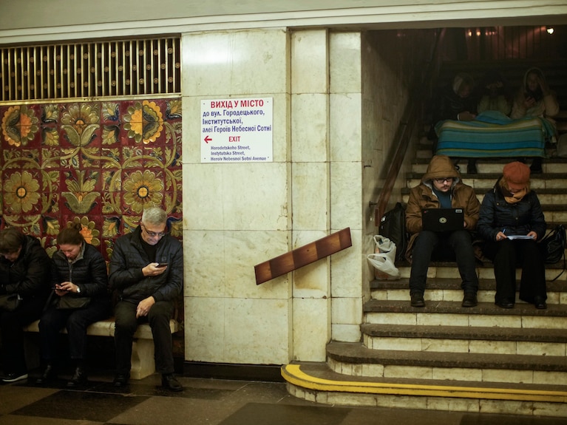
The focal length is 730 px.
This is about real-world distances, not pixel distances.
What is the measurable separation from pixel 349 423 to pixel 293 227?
203 cm

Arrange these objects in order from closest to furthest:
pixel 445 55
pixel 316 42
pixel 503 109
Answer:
pixel 316 42 < pixel 503 109 < pixel 445 55

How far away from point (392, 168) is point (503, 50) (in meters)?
7.57

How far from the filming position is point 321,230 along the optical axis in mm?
6718

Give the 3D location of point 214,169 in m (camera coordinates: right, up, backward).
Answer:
(-0.65, 0.40, -6.86)

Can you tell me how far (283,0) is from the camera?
6.62 metres

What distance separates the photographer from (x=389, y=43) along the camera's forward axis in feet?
27.0

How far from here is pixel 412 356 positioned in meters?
6.14

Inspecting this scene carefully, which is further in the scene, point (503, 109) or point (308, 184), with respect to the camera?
point (503, 109)

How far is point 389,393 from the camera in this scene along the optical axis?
5.82 metres

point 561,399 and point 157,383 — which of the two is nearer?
point 561,399

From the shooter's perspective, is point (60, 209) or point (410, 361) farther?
point (60, 209)

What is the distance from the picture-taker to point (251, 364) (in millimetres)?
6818

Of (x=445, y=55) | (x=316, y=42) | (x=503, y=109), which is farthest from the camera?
(x=445, y=55)

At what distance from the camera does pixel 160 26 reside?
6945 millimetres

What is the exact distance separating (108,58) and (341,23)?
244 centimetres

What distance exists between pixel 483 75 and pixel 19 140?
21.8ft

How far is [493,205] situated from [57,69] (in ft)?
15.2

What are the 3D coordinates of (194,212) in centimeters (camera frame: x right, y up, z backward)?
(-84, 0, -693)

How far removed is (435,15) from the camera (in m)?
6.38

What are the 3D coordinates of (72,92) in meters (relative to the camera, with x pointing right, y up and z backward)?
(-2.18, 1.24, -7.54)

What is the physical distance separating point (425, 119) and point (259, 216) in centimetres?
458

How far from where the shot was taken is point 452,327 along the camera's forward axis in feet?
21.4
